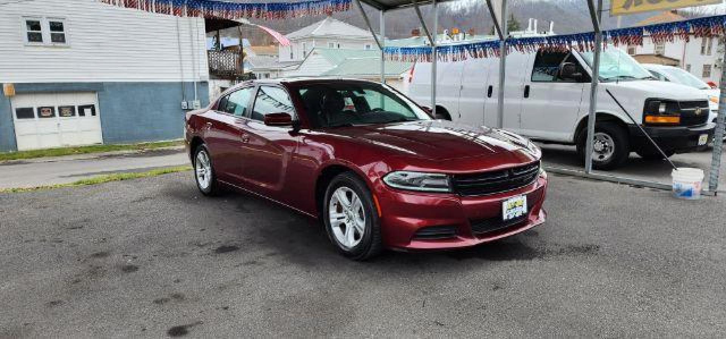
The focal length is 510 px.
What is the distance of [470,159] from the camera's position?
12.3 feet

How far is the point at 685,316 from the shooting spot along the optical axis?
3096mm

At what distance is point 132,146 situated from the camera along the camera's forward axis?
17.6 metres

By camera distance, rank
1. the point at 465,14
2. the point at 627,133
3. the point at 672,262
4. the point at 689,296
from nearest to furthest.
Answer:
the point at 689,296 → the point at 672,262 → the point at 627,133 → the point at 465,14

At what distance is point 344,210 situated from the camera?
4.10m

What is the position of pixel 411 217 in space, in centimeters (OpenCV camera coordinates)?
(34, 35, 362)

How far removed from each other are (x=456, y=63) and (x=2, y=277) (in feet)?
25.4

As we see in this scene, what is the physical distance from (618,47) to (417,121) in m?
4.00

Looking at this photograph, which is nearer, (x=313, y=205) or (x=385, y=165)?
(x=385, y=165)

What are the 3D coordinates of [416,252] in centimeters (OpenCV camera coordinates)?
(39, 60, 368)

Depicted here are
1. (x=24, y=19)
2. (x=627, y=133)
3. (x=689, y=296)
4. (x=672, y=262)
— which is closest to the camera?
(x=689, y=296)

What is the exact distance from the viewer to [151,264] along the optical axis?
164 inches

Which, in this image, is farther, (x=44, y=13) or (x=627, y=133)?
(x=44, y=13)

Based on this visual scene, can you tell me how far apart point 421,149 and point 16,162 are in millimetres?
14373

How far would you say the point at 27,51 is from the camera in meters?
16.7

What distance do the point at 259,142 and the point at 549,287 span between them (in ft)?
9.83

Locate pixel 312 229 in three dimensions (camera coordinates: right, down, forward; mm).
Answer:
(-496, 594, 4973)

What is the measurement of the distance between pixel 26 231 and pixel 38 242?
1.61 feet

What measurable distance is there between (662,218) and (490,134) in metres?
2.16

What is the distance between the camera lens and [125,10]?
1852 cm

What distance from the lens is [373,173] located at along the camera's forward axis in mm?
3746

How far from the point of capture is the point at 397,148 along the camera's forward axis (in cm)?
389
